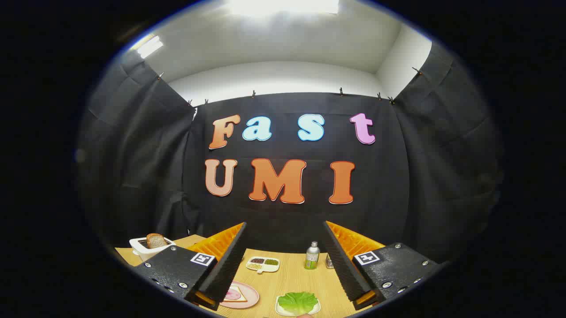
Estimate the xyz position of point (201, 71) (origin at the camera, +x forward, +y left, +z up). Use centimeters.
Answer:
(247.0, 220.8, 275.9)

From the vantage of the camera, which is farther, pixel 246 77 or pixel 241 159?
pixel 246 77

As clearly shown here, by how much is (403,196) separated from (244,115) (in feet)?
4.749

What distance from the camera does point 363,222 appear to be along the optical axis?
2.490 feet

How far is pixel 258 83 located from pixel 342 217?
2.559 metres

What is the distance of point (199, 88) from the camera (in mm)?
2291

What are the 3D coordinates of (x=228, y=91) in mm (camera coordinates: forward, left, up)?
(2128, 1035, 1497)

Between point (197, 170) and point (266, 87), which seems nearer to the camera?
point (197, 170)

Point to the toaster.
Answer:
[142,248]

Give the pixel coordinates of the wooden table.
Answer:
[292,275]

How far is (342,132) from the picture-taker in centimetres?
96.1

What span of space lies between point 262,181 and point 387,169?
0.863m

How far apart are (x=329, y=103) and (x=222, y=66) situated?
3.079m

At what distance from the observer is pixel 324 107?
1059 mm

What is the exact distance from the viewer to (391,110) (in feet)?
3.208

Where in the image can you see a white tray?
(280, 308)

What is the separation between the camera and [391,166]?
833 millimetres

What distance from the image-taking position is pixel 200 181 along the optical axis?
3.436 ft

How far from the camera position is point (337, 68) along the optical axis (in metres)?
2.183

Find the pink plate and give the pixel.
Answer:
(251, 298)

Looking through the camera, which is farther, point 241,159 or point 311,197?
point 241,159
